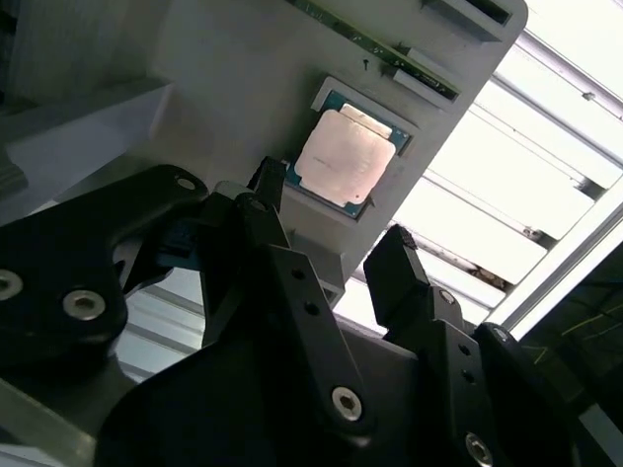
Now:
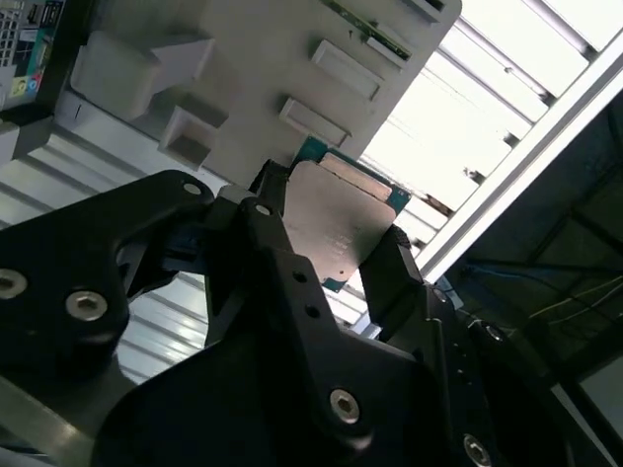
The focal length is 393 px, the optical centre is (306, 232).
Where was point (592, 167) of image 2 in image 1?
hidden
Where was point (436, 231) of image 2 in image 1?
[490, 310]
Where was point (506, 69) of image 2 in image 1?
[584, 95]
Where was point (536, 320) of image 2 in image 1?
[568, 338]
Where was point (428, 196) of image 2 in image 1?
[476, 267]
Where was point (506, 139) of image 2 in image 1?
[582, 187]
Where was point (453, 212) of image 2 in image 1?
[513, 286]
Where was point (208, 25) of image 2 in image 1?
[163, 66]
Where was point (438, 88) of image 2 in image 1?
[492, 129]
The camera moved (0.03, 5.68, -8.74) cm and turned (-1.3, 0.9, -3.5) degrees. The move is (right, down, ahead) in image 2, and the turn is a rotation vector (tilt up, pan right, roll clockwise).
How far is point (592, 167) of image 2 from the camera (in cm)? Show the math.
Match in image 1: hidden, so can't triangulate
Estimated depth: about 117.3 cm
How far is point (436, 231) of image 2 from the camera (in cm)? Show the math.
Match in image 1: (490, 310)
Lens distortion: small
Corrected for the turn = (490, 310) rotated by (1.3, -0.9, 3.5) degrees = (477, 311)
Disparity in y = 311 - 231 = 80 px
Pixels from centre = 311 - 232 = 79 px
Depth = (focal length * move down - pixels from centre * move ahead) / disparity = (393 * 5.68 - 79 * (-8.74)) / 80 = (2232.24 - (-690.46)) / 80 = 2922.7 / 80 = 36.5 cm
